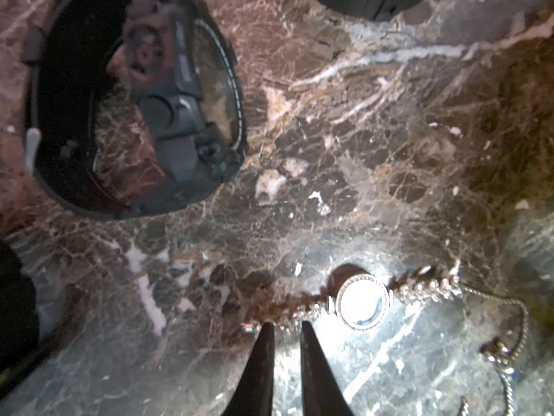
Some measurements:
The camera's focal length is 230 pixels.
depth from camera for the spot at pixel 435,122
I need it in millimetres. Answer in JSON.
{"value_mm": 116}
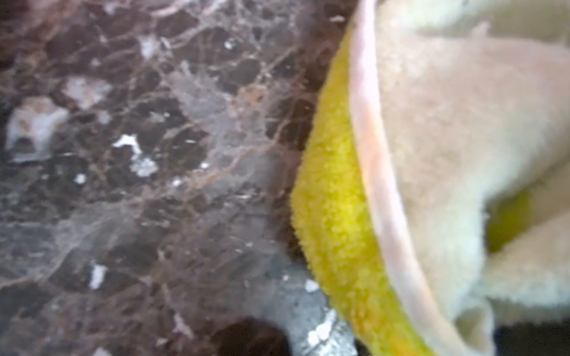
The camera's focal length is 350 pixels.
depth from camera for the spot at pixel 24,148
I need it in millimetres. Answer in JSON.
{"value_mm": 89}
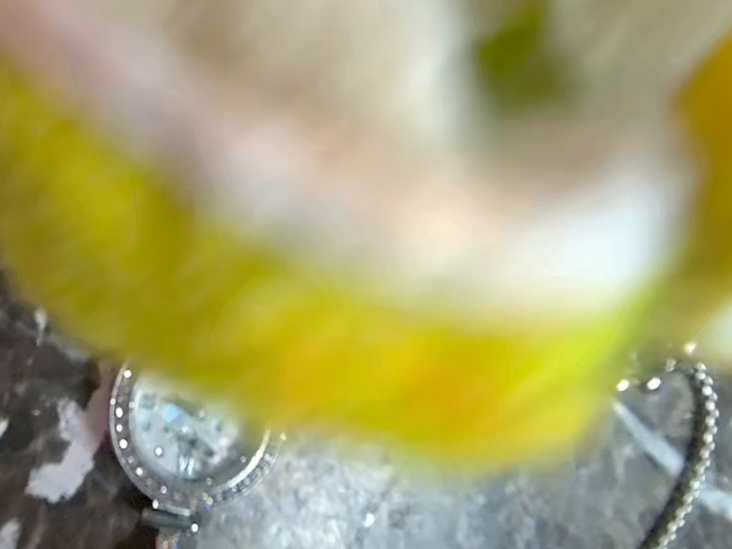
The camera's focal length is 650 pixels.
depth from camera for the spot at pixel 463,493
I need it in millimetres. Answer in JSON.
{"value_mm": 117}
